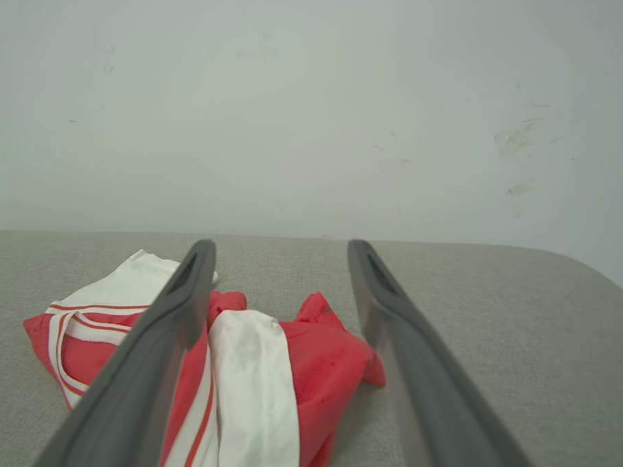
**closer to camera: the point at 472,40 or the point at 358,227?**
the point at 472,40

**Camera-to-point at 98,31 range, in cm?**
approximately 55.1 centimetres

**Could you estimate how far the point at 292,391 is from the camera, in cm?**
approximately 18.5 centimetres

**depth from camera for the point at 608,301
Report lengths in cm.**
approximately 37.1 centimetres

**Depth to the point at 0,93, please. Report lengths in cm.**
approximately 60.1 centimetres

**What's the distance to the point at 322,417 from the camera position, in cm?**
approximately 17.9 centimetres

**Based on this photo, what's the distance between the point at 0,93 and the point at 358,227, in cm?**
approximately 78.5 centimetres

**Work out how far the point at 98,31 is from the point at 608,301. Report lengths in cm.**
approximately 84.3 centimetres

